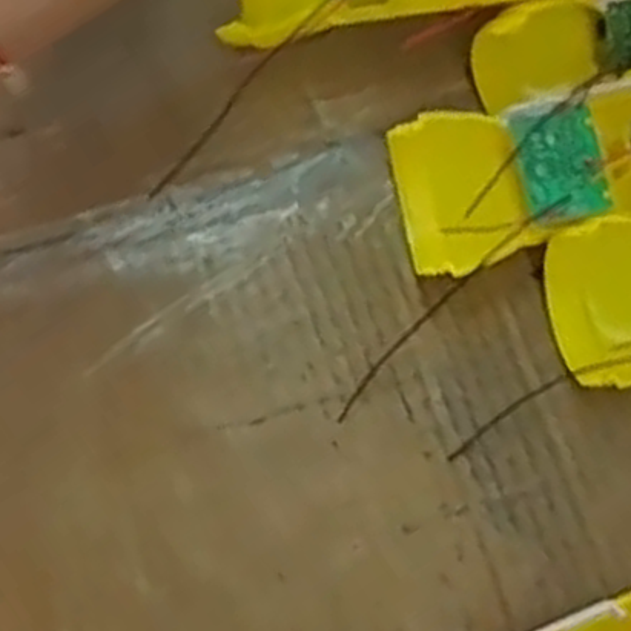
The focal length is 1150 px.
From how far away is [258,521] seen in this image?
0.352m

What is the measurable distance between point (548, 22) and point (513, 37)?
0.012m

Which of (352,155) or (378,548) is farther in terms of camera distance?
(352,155)

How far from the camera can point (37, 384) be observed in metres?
0.369

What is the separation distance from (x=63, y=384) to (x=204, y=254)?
63 mm

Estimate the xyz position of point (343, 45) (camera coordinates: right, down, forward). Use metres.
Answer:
(0.009, -0.094, 0.395)

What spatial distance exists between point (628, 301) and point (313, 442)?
108 millimetres

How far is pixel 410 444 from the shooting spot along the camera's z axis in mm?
362

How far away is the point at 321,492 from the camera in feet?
1.165

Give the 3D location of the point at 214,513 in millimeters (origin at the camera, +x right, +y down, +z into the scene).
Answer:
(-31, 61, 354)

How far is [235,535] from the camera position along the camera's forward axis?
0.351 metres

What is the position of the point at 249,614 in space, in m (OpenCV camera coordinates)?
(-0.020, 0.089, 0.343)

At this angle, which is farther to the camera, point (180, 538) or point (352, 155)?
point (352, 155)

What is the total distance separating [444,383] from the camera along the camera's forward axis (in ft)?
1.204

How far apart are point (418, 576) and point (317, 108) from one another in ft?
0.523

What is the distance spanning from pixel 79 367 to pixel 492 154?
0.488ft

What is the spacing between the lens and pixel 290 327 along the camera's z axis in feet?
1.228

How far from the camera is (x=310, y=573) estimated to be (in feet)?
1.138

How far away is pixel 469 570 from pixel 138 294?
0.448 feet

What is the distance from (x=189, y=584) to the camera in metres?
0.346
